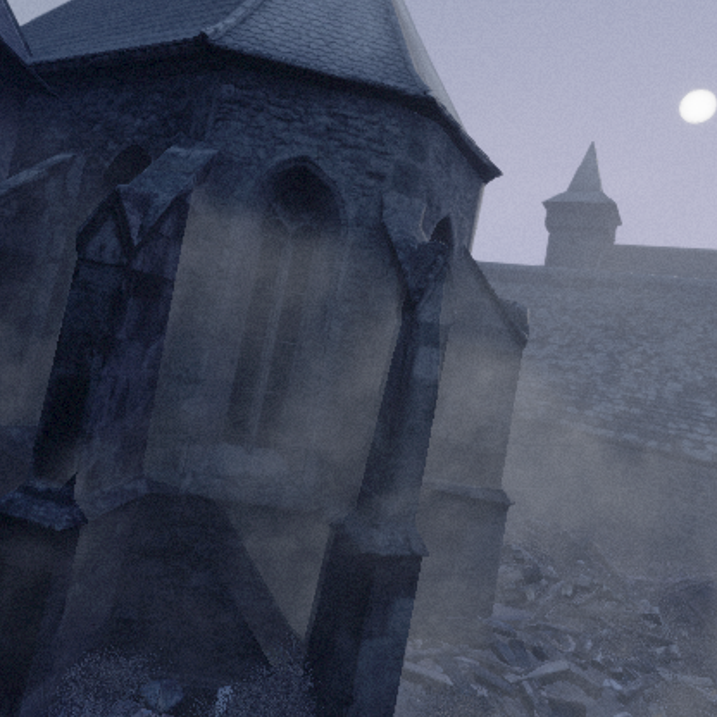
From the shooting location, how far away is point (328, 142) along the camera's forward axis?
655 centimetres

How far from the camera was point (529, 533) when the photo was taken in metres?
14.6

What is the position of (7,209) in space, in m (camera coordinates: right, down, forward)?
(-4.55, -1.96, 6.94)

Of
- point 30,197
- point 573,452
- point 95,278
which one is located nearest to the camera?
point 95,278

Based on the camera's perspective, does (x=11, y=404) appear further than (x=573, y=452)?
No

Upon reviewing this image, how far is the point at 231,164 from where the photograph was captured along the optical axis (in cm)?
641

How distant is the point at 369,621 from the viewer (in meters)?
5.98

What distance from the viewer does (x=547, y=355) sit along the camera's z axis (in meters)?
20.1

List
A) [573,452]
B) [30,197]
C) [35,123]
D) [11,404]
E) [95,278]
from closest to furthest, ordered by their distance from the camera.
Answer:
[95,278] → [30,197] → [11,404] → [35,123] → [573,452]

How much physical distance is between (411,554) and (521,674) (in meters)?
3.76

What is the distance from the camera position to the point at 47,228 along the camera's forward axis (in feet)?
24.3

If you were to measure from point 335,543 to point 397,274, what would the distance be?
3.06 m

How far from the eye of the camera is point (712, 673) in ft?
31.7

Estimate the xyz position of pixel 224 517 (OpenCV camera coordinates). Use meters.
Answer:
(-1.51, 1.73, 6.52)

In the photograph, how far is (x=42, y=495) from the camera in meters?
5.22

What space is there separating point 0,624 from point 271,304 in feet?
13.3

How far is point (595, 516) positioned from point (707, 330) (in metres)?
7.92

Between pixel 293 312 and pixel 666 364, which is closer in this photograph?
pixel 293 312

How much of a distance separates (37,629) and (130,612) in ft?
4.29

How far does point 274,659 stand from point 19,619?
2.72 meters

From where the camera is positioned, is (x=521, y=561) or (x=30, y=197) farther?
(x=521, y=561)

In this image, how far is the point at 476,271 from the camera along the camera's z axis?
899cm

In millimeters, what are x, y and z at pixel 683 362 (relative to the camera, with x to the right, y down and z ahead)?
(10669, 19, 18320)
